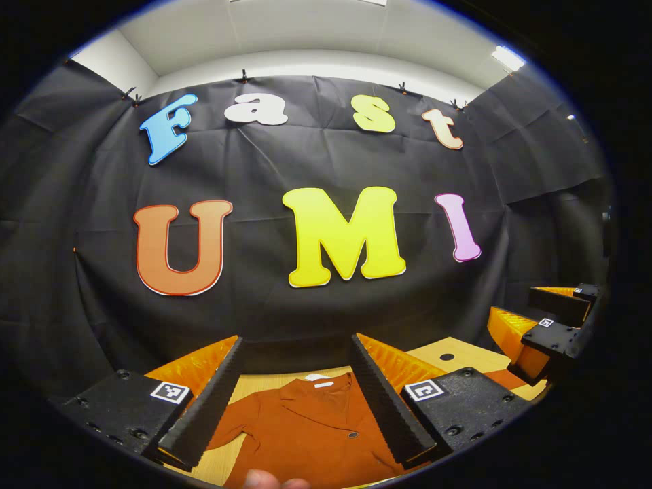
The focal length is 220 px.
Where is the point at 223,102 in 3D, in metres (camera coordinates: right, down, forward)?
(-0.342, -0.585, 0.550)

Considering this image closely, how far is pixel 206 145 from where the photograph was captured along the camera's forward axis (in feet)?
1.732

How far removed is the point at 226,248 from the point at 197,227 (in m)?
0.110

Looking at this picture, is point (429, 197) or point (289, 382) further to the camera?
point (429, 197)

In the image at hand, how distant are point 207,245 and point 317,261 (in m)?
0.288

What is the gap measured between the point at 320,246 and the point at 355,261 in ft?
0.323

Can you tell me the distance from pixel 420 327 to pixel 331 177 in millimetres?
568

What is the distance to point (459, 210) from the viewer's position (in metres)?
0.616

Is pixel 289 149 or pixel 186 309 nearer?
pixel 186 309

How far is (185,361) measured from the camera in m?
0.085

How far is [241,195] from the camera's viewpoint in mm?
532

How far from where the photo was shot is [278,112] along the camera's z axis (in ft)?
1.876

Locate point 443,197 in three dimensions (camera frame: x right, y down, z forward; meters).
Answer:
(0.383, -0.172, 0.614)

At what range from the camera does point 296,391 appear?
0.438 m

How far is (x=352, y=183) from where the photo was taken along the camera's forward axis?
581 mm

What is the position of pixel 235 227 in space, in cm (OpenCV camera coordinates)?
(-23.0, -5.2, 51.7)

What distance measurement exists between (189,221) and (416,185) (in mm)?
667

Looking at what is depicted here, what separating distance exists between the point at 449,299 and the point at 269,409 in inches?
24.85

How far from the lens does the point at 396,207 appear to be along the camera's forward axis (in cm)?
58.6

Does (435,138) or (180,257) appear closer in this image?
(180,257)

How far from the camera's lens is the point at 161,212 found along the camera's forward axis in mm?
486
